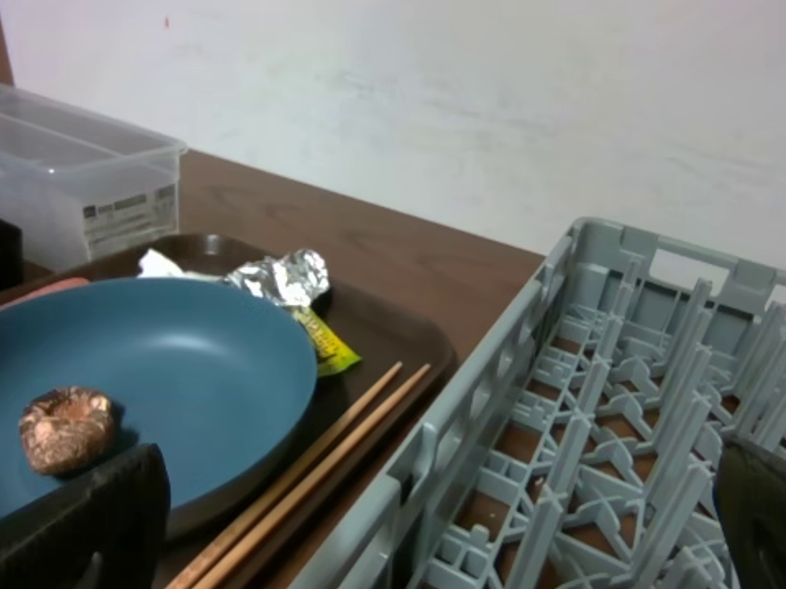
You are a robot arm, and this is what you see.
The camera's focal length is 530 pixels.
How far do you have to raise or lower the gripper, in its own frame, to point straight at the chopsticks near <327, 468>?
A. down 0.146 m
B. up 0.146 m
A
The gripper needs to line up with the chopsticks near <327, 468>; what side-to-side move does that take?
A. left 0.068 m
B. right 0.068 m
A
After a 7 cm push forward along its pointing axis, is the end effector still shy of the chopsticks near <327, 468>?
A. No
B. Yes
B
